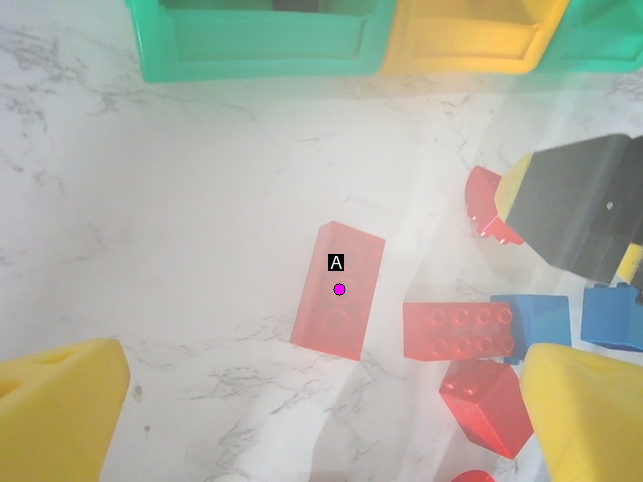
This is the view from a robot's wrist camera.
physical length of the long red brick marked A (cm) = 6
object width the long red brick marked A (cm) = 4
